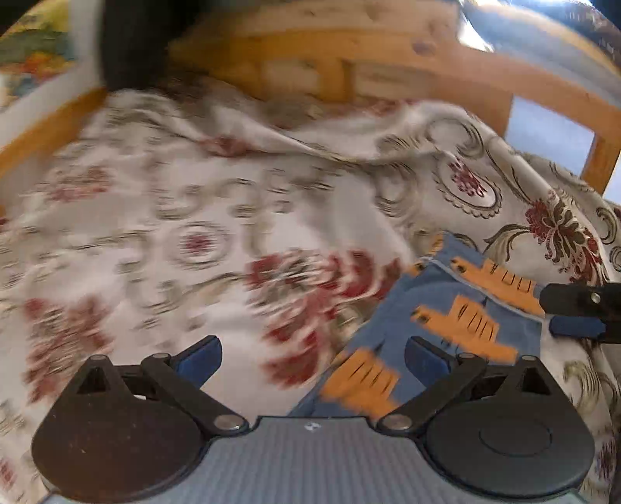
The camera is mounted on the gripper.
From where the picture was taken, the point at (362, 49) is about 35 cm away.
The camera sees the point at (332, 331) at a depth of 24 cm.
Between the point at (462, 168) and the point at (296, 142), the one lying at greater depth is the point at (296, 142).
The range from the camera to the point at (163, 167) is 36 cm.
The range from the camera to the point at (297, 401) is 20 cm.
